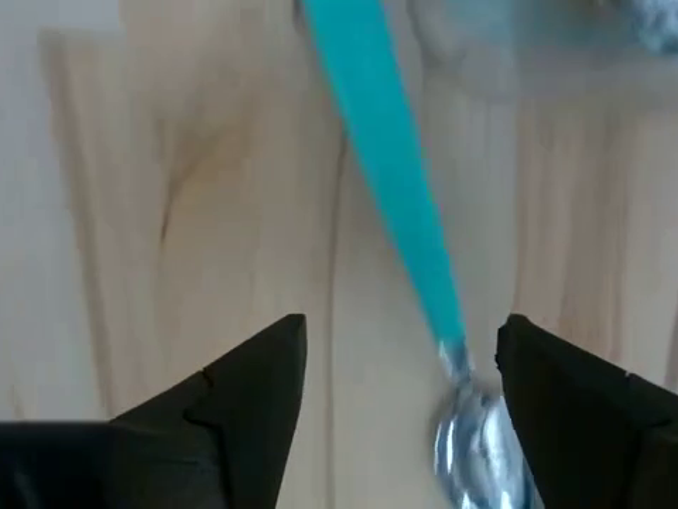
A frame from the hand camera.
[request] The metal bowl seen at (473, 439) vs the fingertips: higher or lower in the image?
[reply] Lower.
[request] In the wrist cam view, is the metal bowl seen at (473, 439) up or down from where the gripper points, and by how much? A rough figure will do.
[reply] Down: 5cm.
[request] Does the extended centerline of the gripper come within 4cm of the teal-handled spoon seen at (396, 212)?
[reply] Yes.
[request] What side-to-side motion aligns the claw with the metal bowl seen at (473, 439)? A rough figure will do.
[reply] Right: 3cm.
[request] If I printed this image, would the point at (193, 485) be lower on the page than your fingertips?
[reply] Yes.
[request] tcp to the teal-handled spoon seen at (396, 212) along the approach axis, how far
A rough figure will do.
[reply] 4cm.
